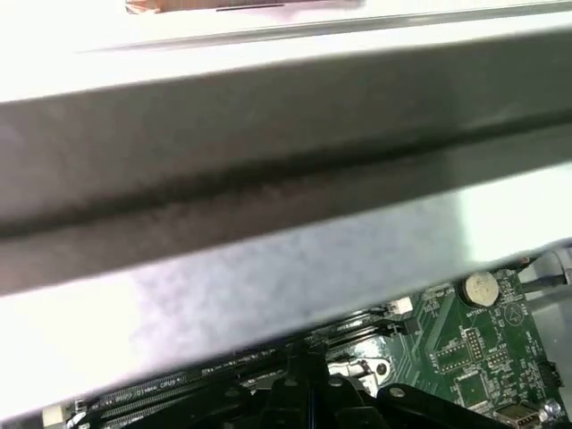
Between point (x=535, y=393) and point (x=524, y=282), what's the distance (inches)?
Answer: My estimate is 2.5 in.
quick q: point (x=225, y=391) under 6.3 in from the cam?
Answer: yes
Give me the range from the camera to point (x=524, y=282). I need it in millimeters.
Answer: Depth: 219 mm.
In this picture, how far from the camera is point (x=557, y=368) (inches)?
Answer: About 7.5 in.
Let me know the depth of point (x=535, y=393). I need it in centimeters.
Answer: I'd estimate 19.0 cm.
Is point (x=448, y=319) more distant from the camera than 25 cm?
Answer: no
